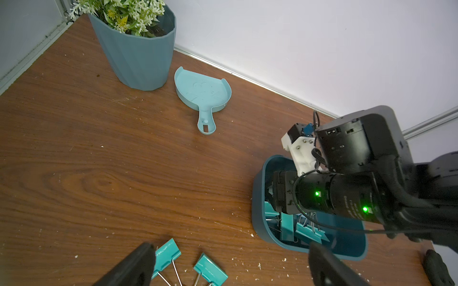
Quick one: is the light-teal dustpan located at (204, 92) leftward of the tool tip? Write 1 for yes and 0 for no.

1

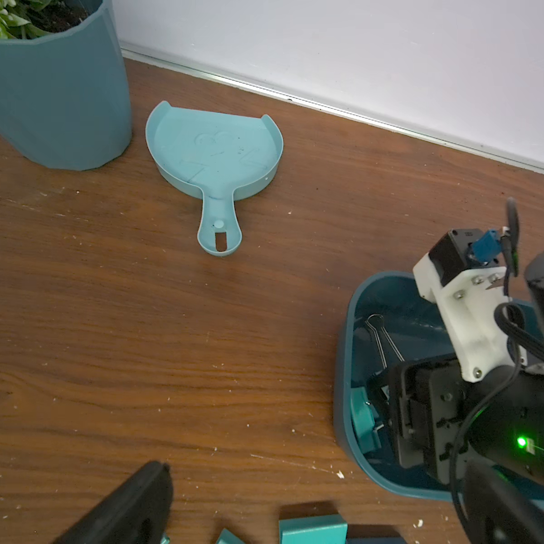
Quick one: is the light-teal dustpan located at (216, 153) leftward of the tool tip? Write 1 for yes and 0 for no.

1

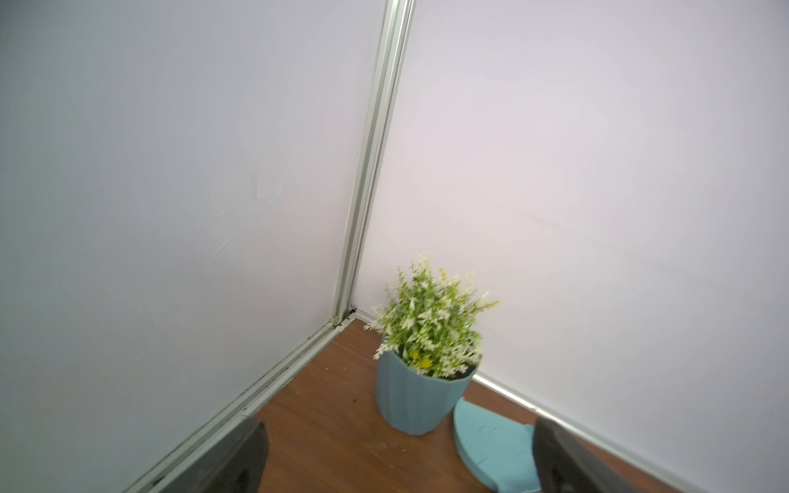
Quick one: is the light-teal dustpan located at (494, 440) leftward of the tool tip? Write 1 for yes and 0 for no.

0

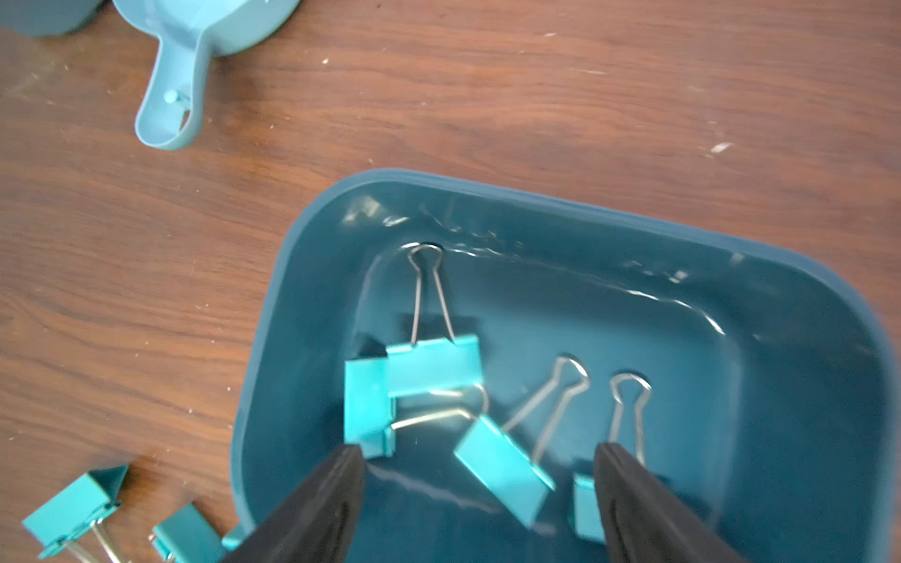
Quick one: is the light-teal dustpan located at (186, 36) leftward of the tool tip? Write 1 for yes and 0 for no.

1

